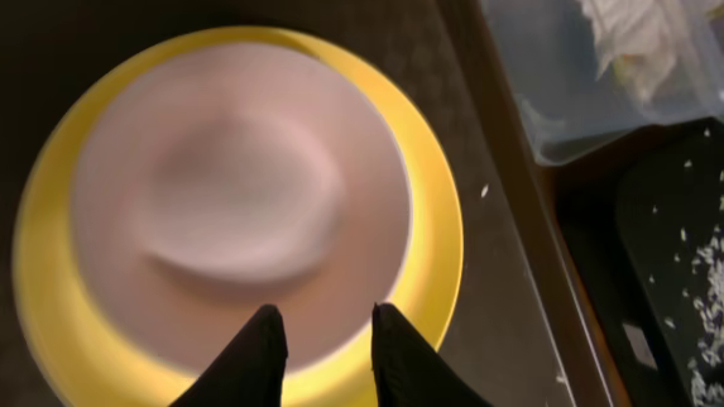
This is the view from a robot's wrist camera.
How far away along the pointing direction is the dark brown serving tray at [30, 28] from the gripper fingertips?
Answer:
4.6 inches
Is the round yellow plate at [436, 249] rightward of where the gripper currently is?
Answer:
yes
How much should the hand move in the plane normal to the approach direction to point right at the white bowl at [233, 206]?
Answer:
left: 1.6 inches / down: 0.9 inches
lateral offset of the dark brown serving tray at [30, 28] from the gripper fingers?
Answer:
left: 5.0 inches
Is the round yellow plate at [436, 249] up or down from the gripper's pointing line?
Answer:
down
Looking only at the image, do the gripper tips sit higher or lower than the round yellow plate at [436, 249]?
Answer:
lower
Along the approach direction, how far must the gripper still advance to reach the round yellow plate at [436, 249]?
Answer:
3.7 inches
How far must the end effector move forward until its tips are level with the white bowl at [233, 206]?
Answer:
3.8 inches
